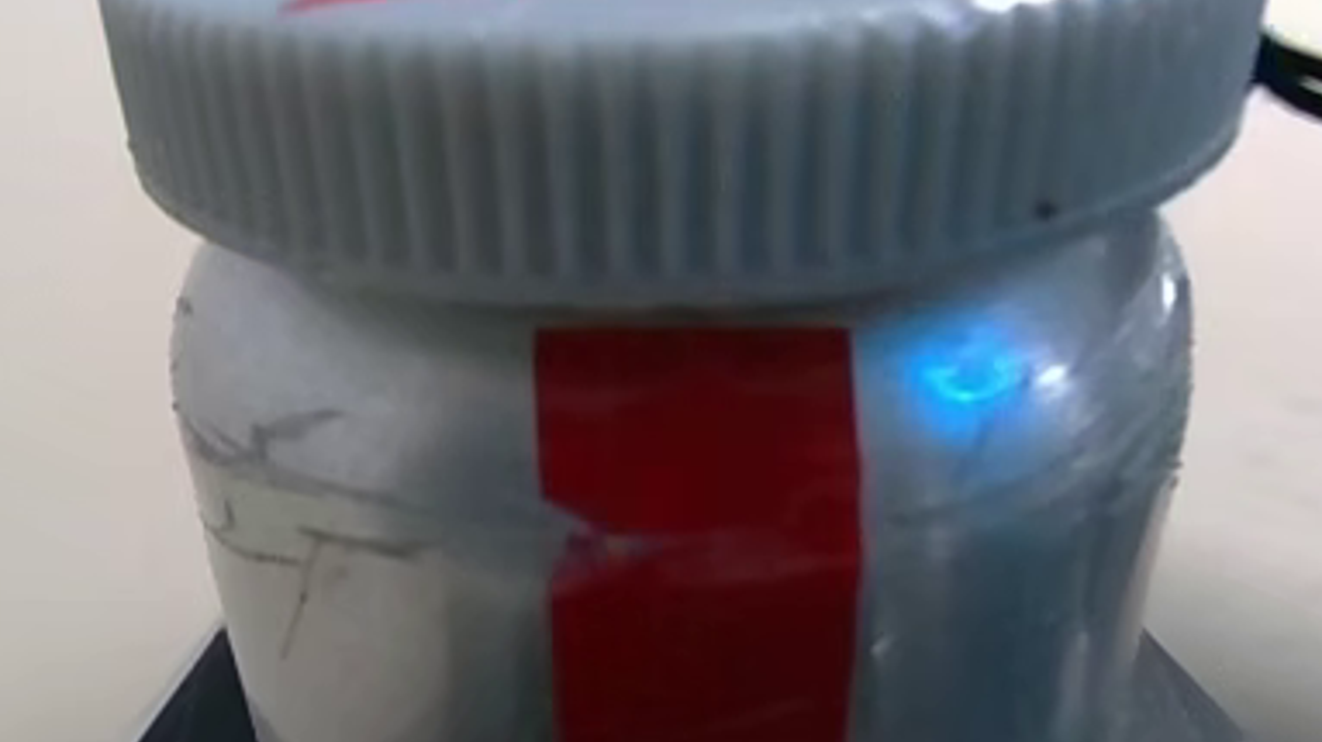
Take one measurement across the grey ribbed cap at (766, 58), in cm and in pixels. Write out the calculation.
Actual size ≈ 5.1 cm
Opposite edges: (112, 58), (1254, 58)
Size in the image = 1254 − 112 = 1142 px
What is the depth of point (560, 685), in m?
0.07
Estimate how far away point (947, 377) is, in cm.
6.0
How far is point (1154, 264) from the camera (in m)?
0.07
